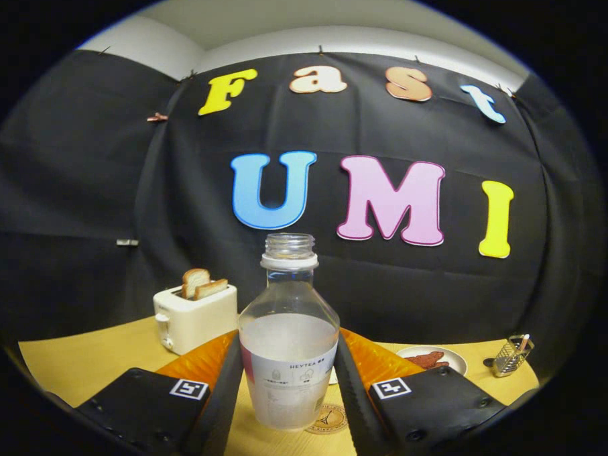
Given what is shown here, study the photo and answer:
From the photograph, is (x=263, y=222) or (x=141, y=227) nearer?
(x=263, y=222)

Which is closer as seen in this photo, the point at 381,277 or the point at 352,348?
the point at 352,348

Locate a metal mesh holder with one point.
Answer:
[511,356]

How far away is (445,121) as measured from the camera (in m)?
0.580

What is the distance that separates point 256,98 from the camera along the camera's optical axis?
30.43 inches

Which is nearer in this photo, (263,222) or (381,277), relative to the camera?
(381,277)

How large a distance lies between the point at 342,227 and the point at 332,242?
2.33 inches

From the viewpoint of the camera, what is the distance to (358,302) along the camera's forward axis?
0.624 meters

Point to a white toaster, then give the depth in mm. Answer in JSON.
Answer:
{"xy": [195, 319], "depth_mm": 365}

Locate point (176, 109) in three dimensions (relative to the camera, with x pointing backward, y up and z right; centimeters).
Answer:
(-91.3, 78.7, -70.1)

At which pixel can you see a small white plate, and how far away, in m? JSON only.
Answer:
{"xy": [457, 360], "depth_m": 0.332}

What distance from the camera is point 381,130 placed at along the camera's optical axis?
638 mm

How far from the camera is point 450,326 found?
1.760 ft

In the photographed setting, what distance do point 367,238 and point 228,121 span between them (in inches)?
30.13

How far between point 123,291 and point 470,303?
1518mm

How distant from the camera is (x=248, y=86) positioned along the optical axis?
31.22 inches

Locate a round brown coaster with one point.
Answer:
(330, 420)

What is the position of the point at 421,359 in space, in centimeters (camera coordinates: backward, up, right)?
(-37.0, -34.6, 28.5)

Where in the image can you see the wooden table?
(79, 366)

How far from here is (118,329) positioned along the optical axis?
41.5cm

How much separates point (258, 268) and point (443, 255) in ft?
1.964

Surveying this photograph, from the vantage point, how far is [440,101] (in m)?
0.585
